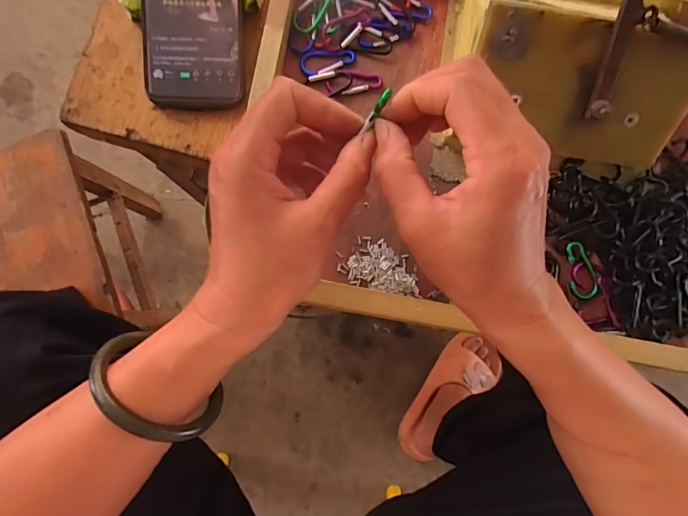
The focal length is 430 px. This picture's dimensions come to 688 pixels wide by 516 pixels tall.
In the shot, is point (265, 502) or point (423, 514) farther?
point (265, 502)

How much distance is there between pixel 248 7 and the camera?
1.153ft

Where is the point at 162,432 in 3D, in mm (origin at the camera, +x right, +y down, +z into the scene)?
(-94, 90, 218)

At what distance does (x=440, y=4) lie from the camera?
0.363 m

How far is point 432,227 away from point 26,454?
0.748 feet

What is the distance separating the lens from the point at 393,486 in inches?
31.10

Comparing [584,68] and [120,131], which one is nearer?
[584,68]

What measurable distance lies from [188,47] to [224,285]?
23.6 cm

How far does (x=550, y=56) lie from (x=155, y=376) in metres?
0.307

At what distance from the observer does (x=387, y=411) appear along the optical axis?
813 mm

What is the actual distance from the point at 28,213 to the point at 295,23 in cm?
42.9

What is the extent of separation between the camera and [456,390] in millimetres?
735

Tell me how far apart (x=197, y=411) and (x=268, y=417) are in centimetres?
61.1

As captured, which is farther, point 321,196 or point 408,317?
point 408,317

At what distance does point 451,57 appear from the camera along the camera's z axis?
0.357 meters

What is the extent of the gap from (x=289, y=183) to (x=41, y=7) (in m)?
1.056

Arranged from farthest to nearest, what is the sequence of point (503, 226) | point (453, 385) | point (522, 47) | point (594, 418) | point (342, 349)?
point (342, 349) → point (453, 385) → point (522, 47) → point (594, 418) → point (503, 226)

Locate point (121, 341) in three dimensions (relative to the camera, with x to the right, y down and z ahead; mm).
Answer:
(-124, 47, 235)

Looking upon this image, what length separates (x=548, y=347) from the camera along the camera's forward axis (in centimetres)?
21.9

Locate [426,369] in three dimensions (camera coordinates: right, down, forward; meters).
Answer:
(0.156, 0.212, 0.811)

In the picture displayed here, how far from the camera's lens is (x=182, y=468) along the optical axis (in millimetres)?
381

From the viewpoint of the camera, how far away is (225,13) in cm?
33.9

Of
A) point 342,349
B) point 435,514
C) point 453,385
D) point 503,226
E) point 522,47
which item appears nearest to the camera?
point 503,226
